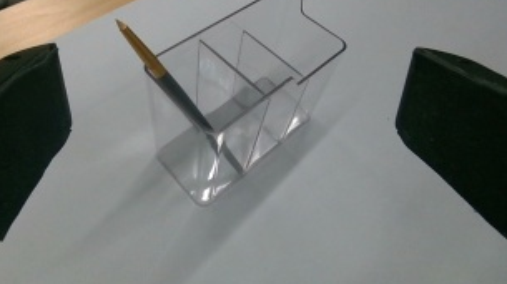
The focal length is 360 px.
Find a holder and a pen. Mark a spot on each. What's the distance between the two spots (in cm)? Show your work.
Holder: pixel (265, 95), depth: about 19.4 cm
Pen: pixel (165, 80), depth: about 20.6 cm
Difference in the image plane: about 5.6 cm
Depth difference = 20.6 - 19.4 = 1.2 cm
Distance = sqrt(difference in the image plane^2 + depth difference^2) = sqrt(5.6^2 + 1.2^2) = 5.7 cm
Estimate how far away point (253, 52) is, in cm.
25.6
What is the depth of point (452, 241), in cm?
25.2
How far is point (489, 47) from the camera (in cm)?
38.1
